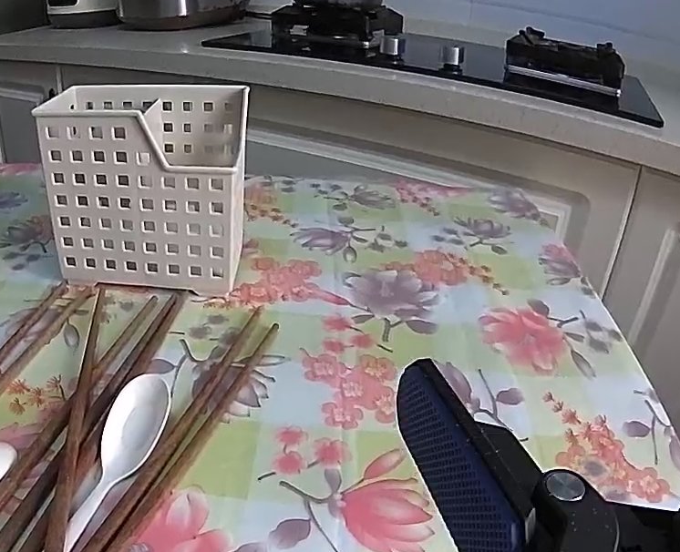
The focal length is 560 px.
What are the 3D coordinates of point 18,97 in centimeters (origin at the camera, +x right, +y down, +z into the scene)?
(-76.0, -43.0, 114.6)

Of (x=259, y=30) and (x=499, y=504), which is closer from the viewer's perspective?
(x=499, y=504)

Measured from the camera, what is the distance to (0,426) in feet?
0.925

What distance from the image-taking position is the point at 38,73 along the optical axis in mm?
1079

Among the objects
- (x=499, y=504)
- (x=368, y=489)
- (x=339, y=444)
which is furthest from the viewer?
(x=339, y=444)

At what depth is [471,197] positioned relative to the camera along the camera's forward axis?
2.135 feet

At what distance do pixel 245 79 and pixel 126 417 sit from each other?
2.251ft

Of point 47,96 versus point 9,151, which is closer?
point 47,96

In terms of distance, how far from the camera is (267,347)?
38.0cm

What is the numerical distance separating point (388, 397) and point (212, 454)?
11.7 cm

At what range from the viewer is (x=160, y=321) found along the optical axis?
15.14 inches

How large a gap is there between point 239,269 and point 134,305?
0.098 meters

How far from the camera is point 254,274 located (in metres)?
0.463

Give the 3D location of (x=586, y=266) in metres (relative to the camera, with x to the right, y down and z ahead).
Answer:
(0.365, -0.006, 0.771)

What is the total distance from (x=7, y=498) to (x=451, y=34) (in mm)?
1275

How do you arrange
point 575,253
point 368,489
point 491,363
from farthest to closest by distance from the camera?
point 575,253 → point 491,363 → point 368,489

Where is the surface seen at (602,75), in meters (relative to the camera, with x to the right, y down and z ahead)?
(0.455, -0.309, 0.824)

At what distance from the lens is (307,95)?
2.755 feet

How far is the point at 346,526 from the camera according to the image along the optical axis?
268 millimetres

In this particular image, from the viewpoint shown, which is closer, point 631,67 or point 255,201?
point 255,201

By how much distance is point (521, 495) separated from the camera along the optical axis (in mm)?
82

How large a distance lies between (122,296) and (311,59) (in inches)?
22.69

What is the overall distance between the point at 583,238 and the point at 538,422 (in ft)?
1.597
